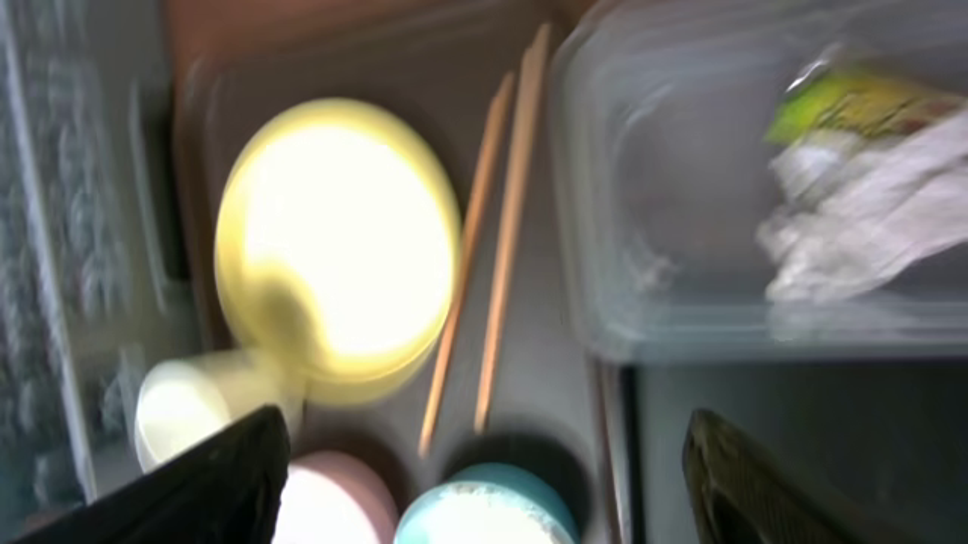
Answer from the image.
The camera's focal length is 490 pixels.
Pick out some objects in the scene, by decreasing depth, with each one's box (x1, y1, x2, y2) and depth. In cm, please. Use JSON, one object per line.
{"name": "white cup", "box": [135, 351, 304, 471], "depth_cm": 34.5}
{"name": "pink cup", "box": [272, 452, 399, 544], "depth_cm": 33.6}
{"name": "yellow plate", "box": [215, 98, 460, 403], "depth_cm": 33.0}
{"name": "dark brown tray", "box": [175, 0, 619, 542], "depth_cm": 30.4}
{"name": "wooden chopstick", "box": [419, 73, 514, 458], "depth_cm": 29.3}
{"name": "wooden chopstick", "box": [475, 23, 551, 434], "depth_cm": 28.7}
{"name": "teal cup", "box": [395, 464, 581, 544], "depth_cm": 28.1}
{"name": "clear plastic bin", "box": [549, 0, 968, 363], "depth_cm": 26.4}
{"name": "crumpled plastic wrapper", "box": [758, 107, 968, 301], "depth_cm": 21.8}

